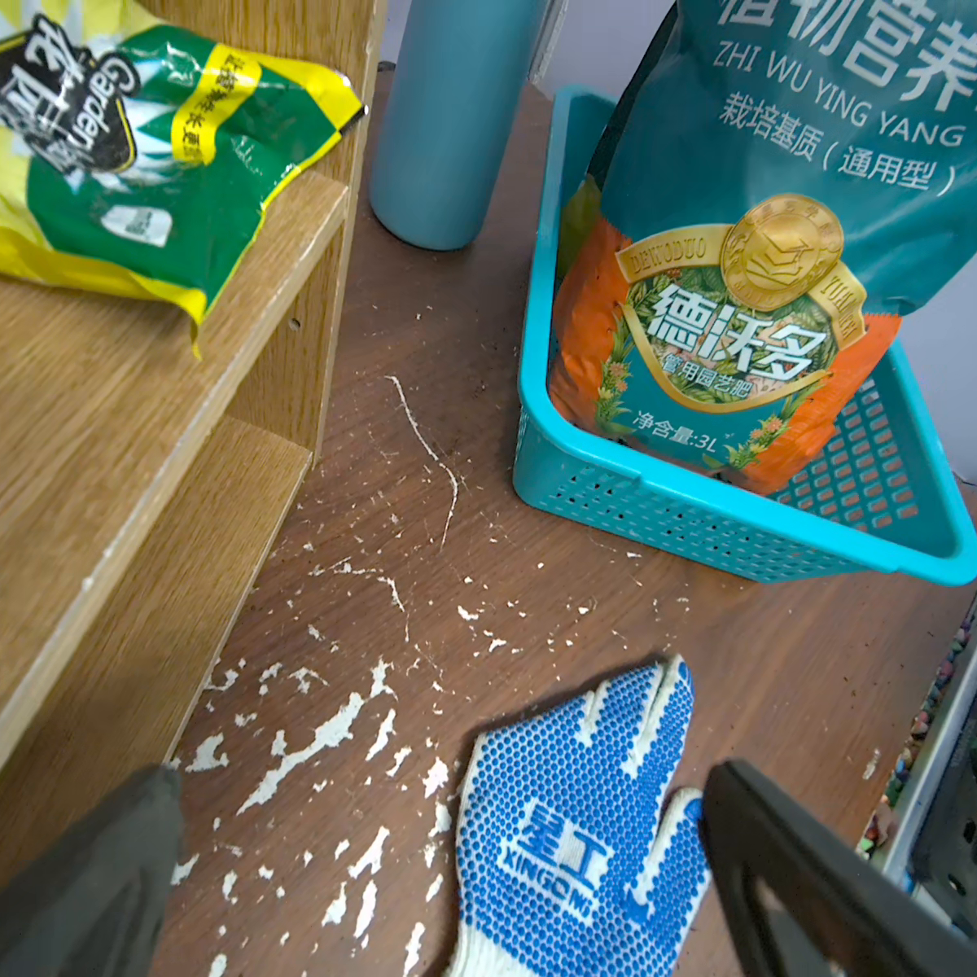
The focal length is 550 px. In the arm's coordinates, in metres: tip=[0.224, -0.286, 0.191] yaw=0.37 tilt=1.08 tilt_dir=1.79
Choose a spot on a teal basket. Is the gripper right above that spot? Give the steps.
Teal basket: pixel (874, 510)
Going straight down, the gripper lands at: (319, 843)
Gap right in the image: about 0.312 m
Gap up in the image: about 0.164 m
Image right, in the arm's axes = (cos(yaw), sin(yaw)) = (cos(0.37), sin(0.37)) = (0.932, 0.362)
Image up, in the arm's axes = (-sin(yaw), cos(yaw)) = (-0.362, 0.932)
Move = gap right * image right + gap up * image up = 0.312 * (0.932, 0.362) + 0.164 * (-0.362, 0.932) = (0.231, 0.266) m
Target = tip + move = (0.224, -0.286) + (0.231, 0.266) = (0.455, -0.020) m
Distance to move = sqrt(0.231^2 + 0.266^2) = 0.352 m
Lined up (within 0.02 m)? 0.352 >= 0.02, so no
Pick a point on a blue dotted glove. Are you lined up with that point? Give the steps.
Blue dotted glove: pixel (580, 877)
Going straight down, the gripper lands at: (319, 843)
Gap right in the image: about 0.119 m
Gap up in the image: about -0.011 m
Image right, in the arm's axes = (cos(yaw), sin(yaw)) = (cos(0.37), sin(0.37)) = (0.932, 0.362)
Image up, in the arm's axes = (-sin(yaw), cos(yaw)) = (-0.362, 0.932)
Move = gap right * image right + gap up * image up = 0.119 * (0.932, 0.362) + (-0.011) * (-0.362, 0.932) = (0.115, 0.033) m
Target = tip + move = (0.224, -0.286) + (0.115, 0.033) = (0.339, -0.253) m
Distance to move = sqrt(0.115^2 + 0.033^2) = 0.120 m
Lined up (within 0.02 m)? 0.120 >= 0.02, so no
